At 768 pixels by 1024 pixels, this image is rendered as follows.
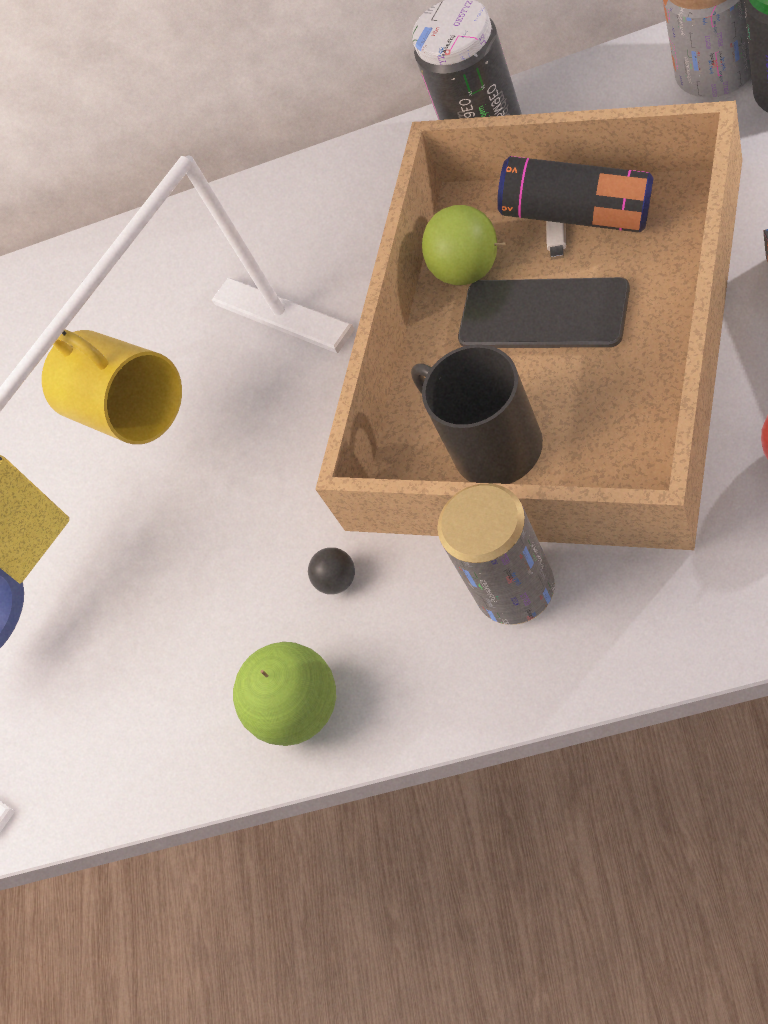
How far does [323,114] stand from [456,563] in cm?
66.0

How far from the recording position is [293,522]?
1.18 m

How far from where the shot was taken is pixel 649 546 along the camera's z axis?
1057mm

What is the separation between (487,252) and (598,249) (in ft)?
0.34

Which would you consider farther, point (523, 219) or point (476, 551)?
point (523, 219)

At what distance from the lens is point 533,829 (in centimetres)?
171.1

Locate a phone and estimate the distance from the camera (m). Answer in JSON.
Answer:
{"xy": [545, 313], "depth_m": 1.187}

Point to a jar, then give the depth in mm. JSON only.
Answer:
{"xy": [463, 62], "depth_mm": 1194}

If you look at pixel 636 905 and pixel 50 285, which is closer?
pixel 50 285

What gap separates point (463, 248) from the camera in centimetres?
118.4

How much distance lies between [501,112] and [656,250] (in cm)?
20.5

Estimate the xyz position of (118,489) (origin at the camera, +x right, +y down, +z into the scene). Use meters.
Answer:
(-0.252, -0.021, 1.256)

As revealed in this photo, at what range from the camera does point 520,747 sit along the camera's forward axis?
101.8cm

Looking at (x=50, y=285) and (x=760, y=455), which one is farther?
(x=50, y=285)

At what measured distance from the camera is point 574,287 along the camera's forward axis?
119.1 centimetres

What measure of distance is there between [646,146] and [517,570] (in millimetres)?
458

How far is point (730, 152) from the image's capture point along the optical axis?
3.727 ft

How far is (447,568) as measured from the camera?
110.7 centimetres

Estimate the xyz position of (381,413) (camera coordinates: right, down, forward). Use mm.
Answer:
(-2, -88, 1190)
